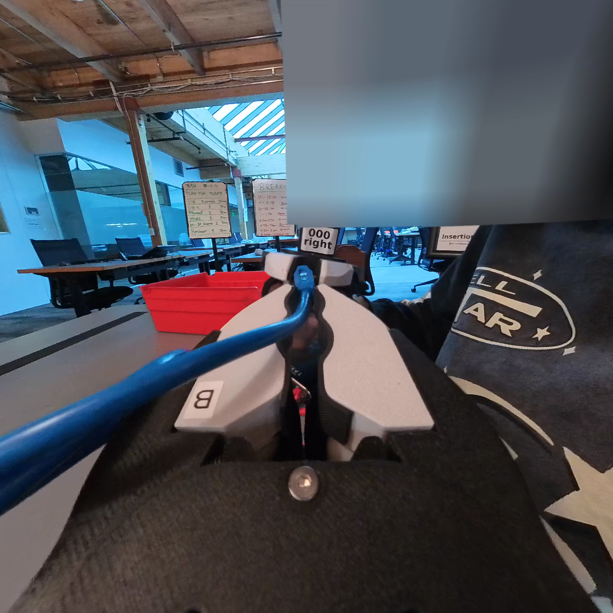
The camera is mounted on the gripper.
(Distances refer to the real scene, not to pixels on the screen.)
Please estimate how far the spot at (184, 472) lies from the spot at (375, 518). 39 mm
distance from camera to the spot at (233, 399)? 70 mm
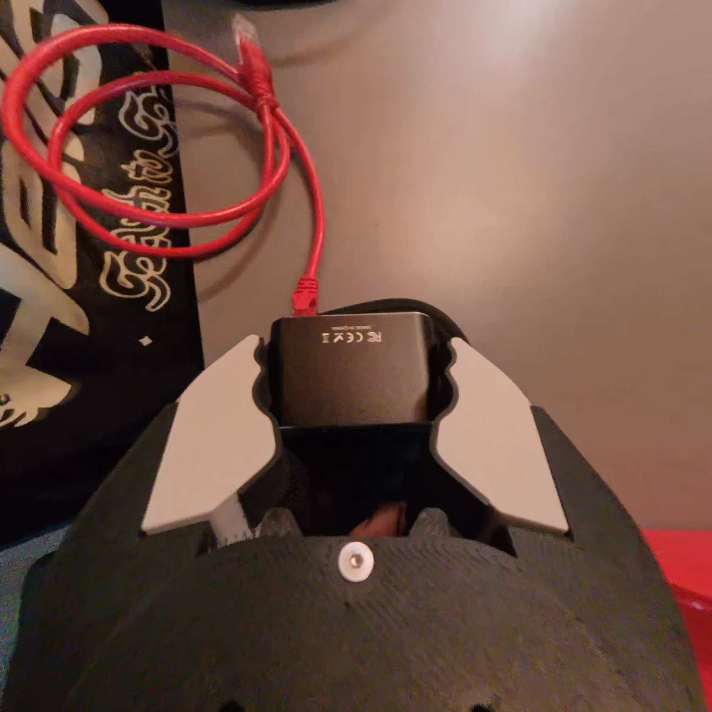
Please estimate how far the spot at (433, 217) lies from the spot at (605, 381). 143 mm
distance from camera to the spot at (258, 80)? 174 mm
